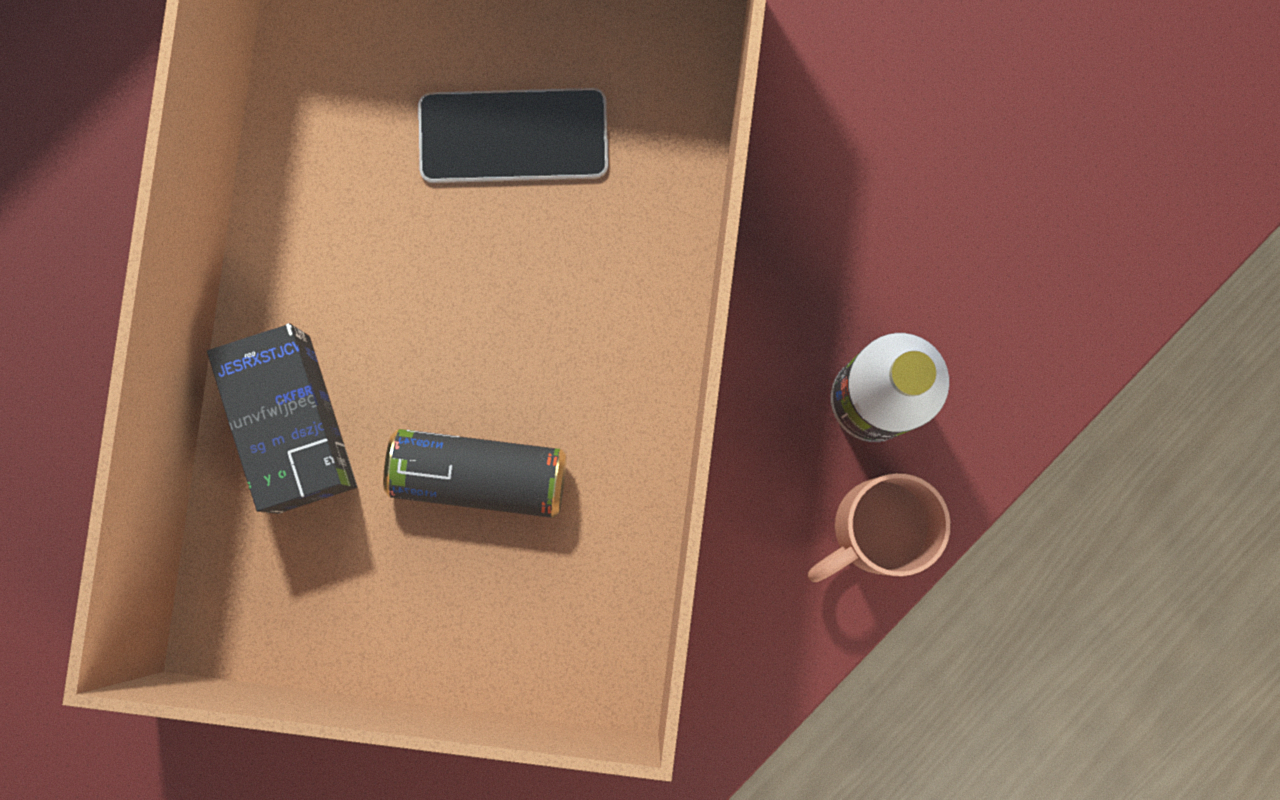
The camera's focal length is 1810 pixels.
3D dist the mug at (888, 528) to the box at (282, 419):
0.5 m
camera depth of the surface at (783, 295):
1.4 m
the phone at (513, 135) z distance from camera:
1.4 m
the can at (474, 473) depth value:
1.4 m
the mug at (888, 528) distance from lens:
1.4 m
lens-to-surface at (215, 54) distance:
1.3 m
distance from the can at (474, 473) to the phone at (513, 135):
0.3 m
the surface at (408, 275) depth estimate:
1.4 m
